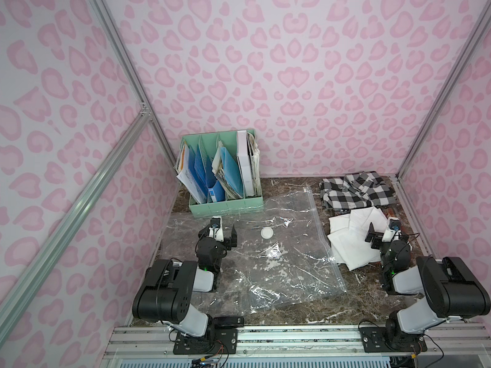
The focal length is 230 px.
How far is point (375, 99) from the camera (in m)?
0.959
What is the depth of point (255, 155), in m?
0.960
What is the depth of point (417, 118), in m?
1.016
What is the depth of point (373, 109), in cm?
99.1
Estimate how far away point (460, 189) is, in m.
0.883
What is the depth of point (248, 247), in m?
0.971
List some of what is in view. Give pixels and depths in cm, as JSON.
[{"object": "black white plaid shirt", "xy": [374, 187], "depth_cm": 114.3}, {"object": "white binder", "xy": [243, 151], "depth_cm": 96.5}]
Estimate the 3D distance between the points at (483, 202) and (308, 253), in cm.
64.0
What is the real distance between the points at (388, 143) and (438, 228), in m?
0.450
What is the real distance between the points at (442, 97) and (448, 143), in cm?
18.3
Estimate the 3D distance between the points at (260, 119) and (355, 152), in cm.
50.4
